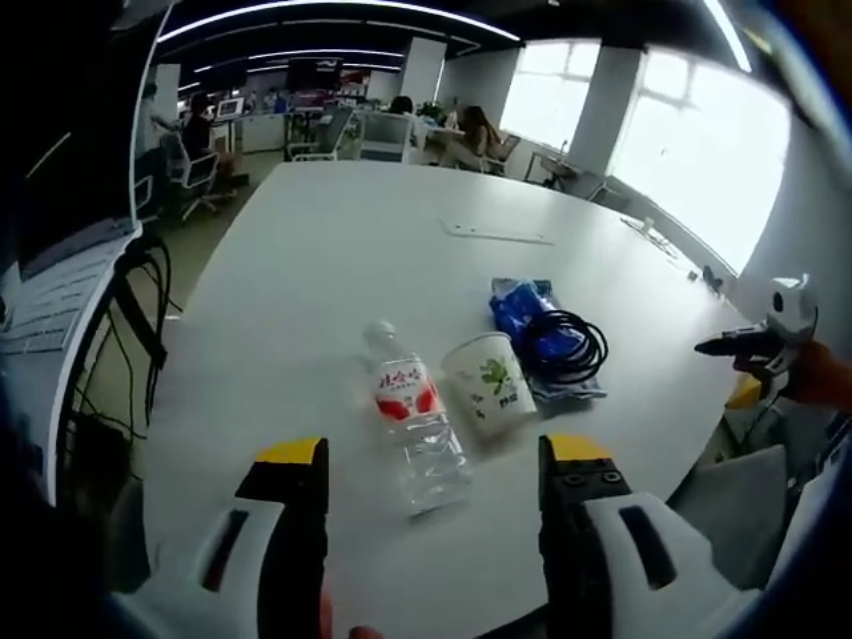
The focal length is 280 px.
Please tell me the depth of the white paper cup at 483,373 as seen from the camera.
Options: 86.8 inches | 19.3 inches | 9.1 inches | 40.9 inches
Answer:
9.1 inches
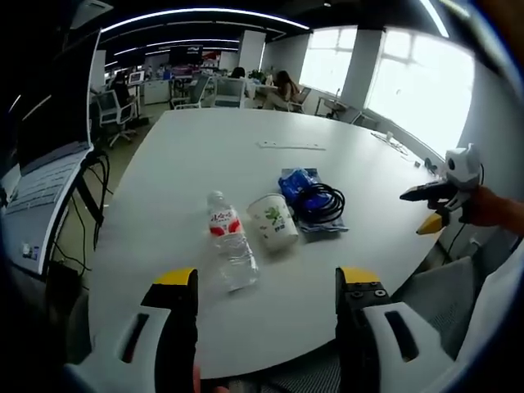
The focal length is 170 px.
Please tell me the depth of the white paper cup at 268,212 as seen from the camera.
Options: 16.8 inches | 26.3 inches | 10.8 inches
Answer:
10.8 inches
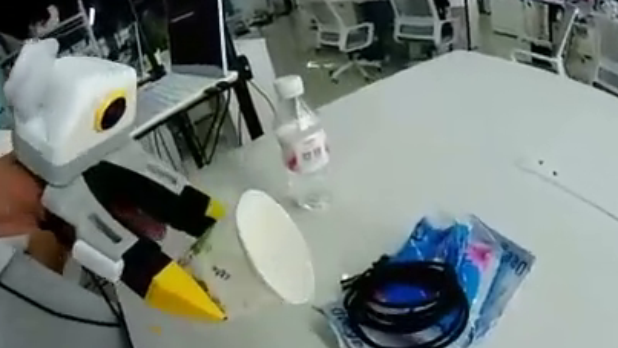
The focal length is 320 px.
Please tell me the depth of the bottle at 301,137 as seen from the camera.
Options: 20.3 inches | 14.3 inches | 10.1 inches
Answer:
14.3 inches
